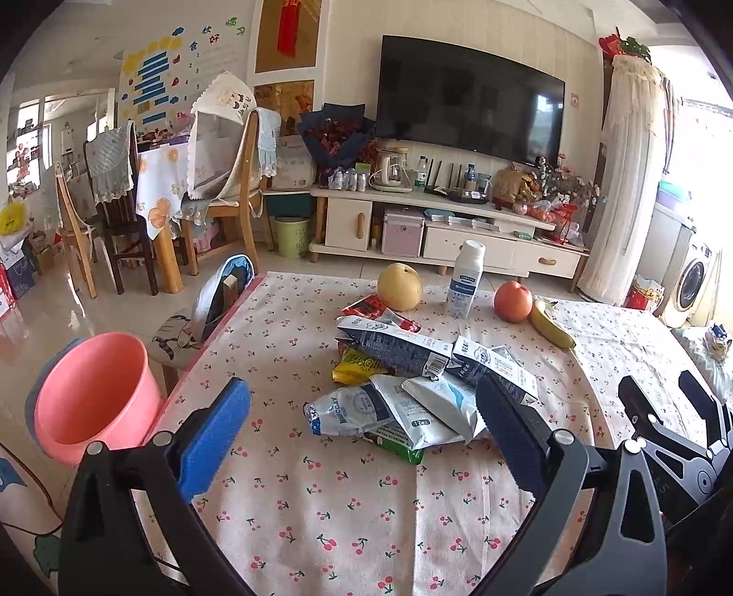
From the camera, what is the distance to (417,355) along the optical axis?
290 millimetres

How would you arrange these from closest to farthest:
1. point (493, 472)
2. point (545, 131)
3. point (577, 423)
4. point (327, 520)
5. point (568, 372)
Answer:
1. point (327, 520)
2. point (493, 472)
3. point (577, 423)
4. point (568, 372)
5. point (545, 131)

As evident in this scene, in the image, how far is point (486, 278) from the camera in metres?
1.618

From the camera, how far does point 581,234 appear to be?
1.412 metres

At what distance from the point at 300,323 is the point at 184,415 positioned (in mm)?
234

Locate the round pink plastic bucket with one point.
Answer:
[94, 397]

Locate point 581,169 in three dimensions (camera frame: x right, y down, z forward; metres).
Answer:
(1.538, -0.909, 1.359)

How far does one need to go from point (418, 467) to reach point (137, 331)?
137.8cm

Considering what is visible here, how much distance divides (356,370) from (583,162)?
7.009ft

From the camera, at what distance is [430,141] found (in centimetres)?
145.2

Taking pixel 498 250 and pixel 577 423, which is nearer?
pixel 577 423

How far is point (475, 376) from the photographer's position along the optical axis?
303 mm

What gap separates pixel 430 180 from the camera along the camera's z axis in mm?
1627

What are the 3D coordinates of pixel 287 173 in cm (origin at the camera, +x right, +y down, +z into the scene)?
(-44.5, -74.5, 151.0)

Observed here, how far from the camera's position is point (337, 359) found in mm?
384

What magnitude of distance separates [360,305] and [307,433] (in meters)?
0.248

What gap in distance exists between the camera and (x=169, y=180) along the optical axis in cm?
101.5

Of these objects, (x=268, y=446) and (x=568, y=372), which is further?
(x=568, y=372)
